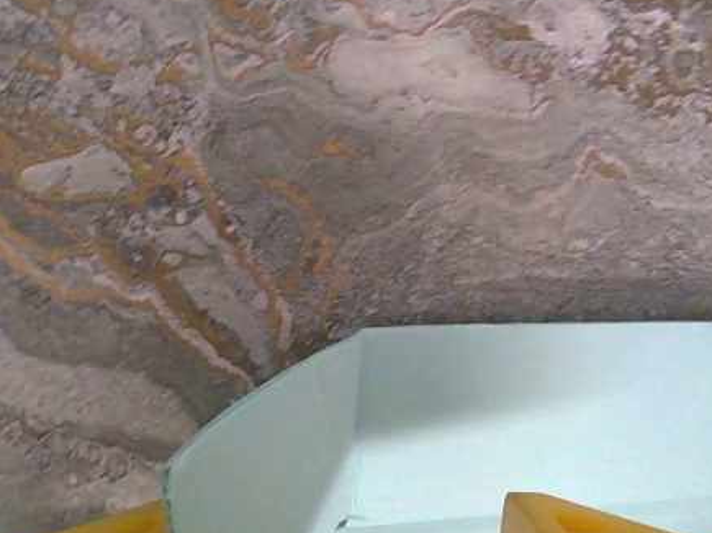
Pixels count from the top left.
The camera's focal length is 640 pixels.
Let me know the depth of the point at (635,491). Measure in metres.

0.128

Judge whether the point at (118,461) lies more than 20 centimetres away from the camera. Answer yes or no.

No

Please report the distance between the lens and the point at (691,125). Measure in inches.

5.2

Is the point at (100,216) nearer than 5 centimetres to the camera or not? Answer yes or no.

No

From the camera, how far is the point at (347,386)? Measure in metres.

0.112

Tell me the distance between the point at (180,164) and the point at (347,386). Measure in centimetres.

4.8

